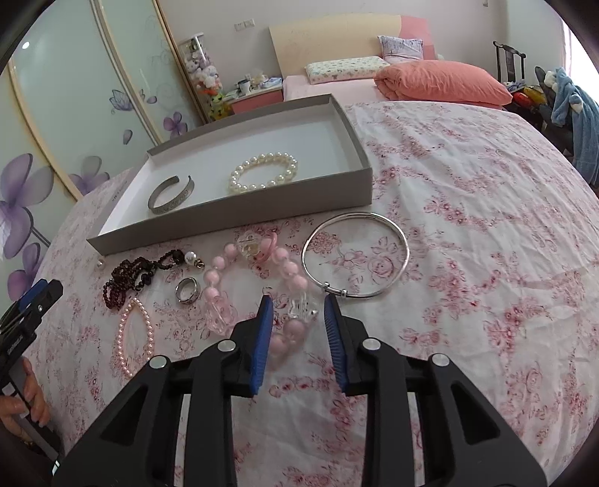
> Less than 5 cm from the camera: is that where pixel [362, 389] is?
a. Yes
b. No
b.
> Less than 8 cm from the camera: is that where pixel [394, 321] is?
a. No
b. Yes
a.
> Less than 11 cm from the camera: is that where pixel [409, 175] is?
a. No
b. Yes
a.
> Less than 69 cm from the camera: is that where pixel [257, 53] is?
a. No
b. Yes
a.
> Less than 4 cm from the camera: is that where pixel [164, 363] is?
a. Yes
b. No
b.
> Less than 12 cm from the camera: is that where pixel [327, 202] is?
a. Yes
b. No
b.
